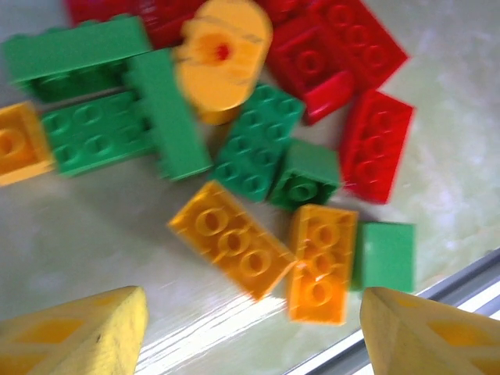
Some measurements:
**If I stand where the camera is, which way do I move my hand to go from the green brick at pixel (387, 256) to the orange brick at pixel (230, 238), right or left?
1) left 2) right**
1

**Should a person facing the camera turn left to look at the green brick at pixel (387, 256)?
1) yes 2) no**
1

